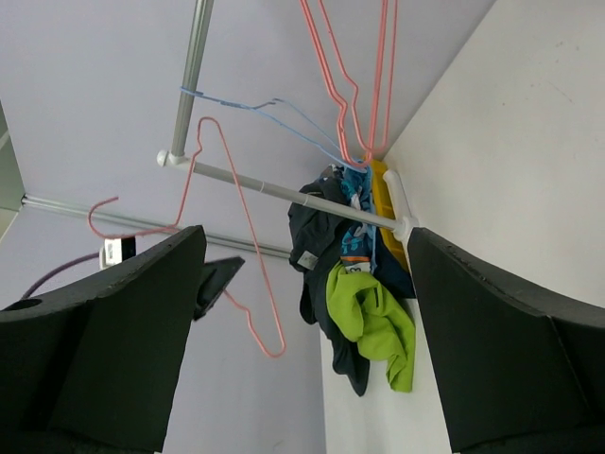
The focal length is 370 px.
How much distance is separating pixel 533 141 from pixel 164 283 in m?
0.62

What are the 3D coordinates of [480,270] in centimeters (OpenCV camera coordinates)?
(4.7, 1.8, 9.8)

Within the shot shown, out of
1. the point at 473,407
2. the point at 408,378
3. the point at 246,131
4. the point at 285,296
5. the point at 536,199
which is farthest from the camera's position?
the point at 285,296

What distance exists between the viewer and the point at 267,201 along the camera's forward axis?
42.85 inches

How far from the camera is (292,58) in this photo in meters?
0.80

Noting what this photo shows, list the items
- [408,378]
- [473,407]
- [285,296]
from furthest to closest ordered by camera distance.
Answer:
1. [285,296]
2. [408,378]
3. [473,407]

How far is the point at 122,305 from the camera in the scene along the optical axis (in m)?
0.08

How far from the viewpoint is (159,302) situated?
10.3 cm

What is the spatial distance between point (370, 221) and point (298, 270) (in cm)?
22.8

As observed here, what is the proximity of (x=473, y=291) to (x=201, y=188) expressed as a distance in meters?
1.01

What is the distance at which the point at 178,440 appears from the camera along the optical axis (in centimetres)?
83.9

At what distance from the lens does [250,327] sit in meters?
1.10

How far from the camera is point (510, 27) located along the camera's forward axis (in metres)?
0.69

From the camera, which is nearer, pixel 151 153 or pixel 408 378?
pixel 408 378

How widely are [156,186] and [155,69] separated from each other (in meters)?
0.35

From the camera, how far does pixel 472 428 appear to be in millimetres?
97

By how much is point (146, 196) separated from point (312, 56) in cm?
61.6

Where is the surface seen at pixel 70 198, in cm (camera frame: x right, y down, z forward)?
(-68.5, -1.4, 106.6)

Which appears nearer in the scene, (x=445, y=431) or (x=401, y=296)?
(x=445, y=431)

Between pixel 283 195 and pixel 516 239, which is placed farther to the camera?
pixel 283 195

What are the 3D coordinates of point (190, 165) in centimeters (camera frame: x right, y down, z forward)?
(-19.7, -6.6, 63.5)

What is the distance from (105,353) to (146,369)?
2.2 centimetres

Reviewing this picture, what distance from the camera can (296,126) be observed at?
92.3 cm
